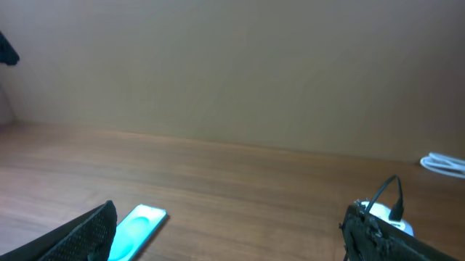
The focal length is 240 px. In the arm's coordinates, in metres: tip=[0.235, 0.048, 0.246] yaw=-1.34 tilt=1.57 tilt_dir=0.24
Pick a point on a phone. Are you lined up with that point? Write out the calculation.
Phone: pixel (141, 223)
Where the gripper would land, going straight down: below the image
Offset right in the image ~ -0.161 m
Offset up in the image ~ 0.235 m
Image right, in the arm's axes = (cos(yaw), sin(yaw)) = (cos(-1.34), sin(-1.34)) = (0.229, -0.973)
Image up, in the arm's axes = (-sin(yaw), cos(yaw)) = (0.973, 0.229)
Move = offset right * image right + offset up * image up = -0.161 * (0.229, -0.973) + 0.235 * (0.973, 0.229) = (0.192, 0.210) m
Goal = tip + move = (0.235, 0.048) + (0.192, 0.210) = (0.427, 0.258) m
Distance to move = sqrt(0.192**2 + 0.210**2) = 0.285 m
Lined up (within 0.02 m)? 0.285 >= 0.02, so no
